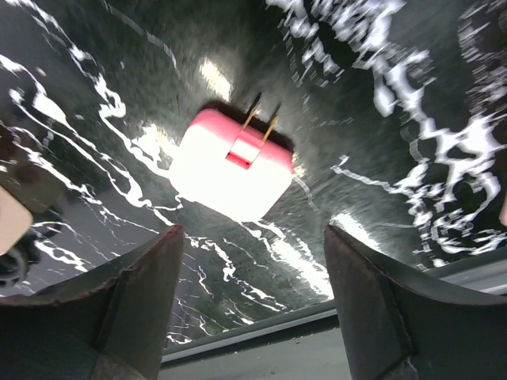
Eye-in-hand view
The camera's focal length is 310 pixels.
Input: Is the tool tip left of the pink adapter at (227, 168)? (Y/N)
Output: N
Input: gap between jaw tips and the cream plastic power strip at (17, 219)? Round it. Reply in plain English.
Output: The cream plastic power strip at (17, 219) is 21 centimetres away.
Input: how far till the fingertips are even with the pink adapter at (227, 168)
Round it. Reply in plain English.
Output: 4 centimetres in the pointing direction.
